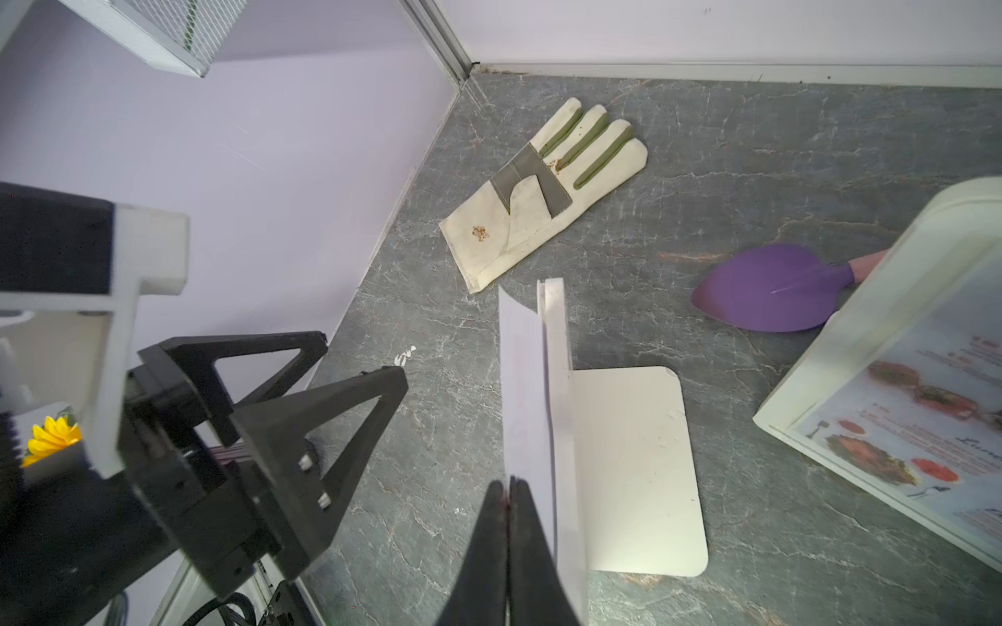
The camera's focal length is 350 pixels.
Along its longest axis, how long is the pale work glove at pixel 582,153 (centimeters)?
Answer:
25.2 cm
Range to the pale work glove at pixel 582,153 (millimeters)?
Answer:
413 mm
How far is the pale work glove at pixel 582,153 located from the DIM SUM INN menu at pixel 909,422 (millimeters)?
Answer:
344 mm
